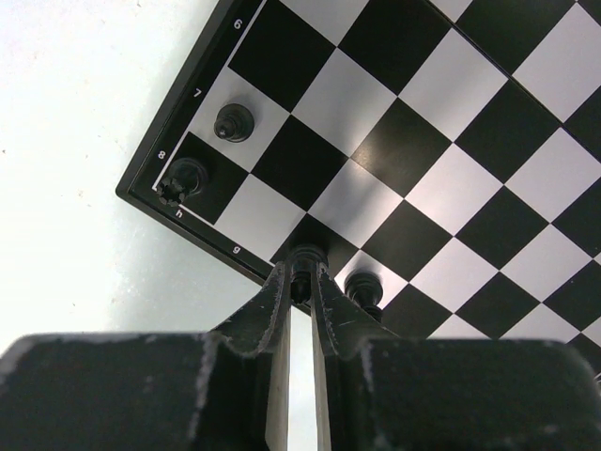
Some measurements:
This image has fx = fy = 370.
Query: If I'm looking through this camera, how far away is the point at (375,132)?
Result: About 6.1 inches from the camera.
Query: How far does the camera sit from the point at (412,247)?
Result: It's 6.9 inches away.
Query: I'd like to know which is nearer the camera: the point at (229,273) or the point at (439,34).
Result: It looks like the point at (439,34) is nearer.
